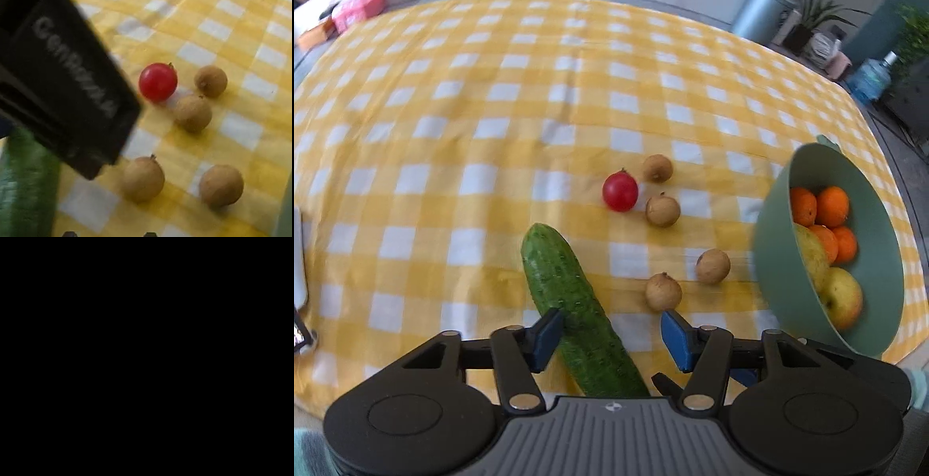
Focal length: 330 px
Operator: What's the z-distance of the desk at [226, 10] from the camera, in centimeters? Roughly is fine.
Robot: 36 cm
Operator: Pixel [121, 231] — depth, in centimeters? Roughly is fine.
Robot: 18 cm
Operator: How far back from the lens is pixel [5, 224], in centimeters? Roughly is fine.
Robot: 14 cm
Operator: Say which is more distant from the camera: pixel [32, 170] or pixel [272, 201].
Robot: pixel [272, 201]
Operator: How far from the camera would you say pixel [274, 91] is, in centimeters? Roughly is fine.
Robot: 28 cm
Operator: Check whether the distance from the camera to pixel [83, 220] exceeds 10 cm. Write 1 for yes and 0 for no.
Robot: 1
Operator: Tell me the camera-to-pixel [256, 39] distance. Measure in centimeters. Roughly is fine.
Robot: 33 cm
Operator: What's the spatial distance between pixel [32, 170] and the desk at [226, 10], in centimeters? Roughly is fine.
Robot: 29 cm
